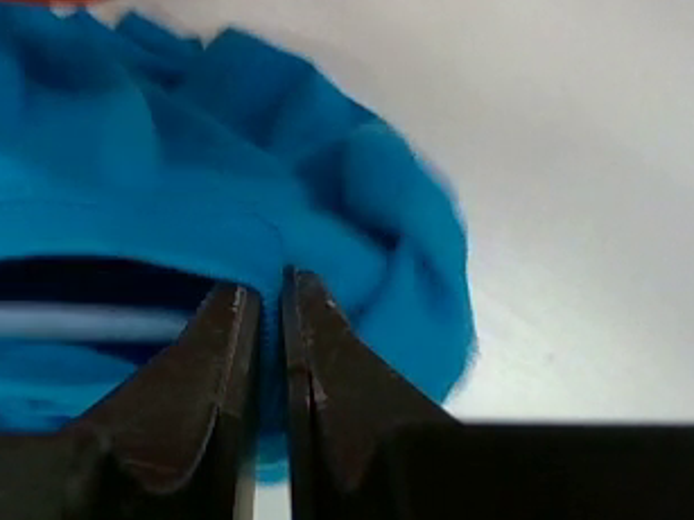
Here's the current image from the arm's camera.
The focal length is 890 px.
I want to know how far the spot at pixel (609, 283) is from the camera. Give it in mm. Roughly 407 mm.
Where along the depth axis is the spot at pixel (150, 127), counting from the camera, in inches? Depth: 11 in.
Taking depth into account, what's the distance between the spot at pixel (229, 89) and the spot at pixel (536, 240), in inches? About 6 in apart.
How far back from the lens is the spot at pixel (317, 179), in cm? It's about 31 cm away.
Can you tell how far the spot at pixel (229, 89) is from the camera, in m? 0.34 m from the camera.
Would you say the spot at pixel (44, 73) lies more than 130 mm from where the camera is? yes
